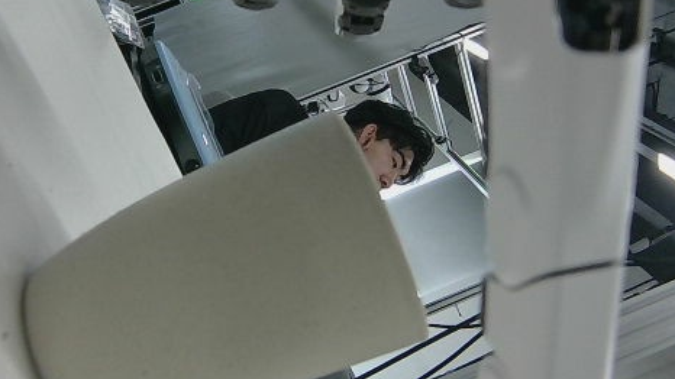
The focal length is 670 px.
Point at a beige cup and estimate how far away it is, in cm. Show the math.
Position in the image: (255, 277)
Endpoints: (32, 354), (389, 220)
Size in the image = √((389 − 32)² + (354 − 220)²) = 381 px
Real size ≈ 10.9 cm
Depth = focal length × real size / size in the image = 670 × 10.9 / 381 = 19.2 cm
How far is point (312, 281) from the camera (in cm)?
17.9
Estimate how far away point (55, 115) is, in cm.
30.3
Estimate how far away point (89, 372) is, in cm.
18.9
